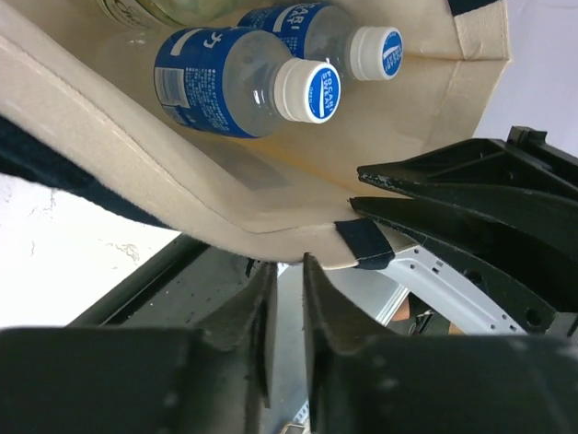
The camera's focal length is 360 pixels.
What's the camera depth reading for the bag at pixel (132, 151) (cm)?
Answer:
11.4 centimeters
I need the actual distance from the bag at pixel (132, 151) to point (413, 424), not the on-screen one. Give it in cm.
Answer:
11.0 centimeters
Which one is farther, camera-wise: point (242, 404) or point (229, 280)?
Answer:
point (229, 280)
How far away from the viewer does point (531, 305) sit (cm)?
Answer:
16.5 centimeters
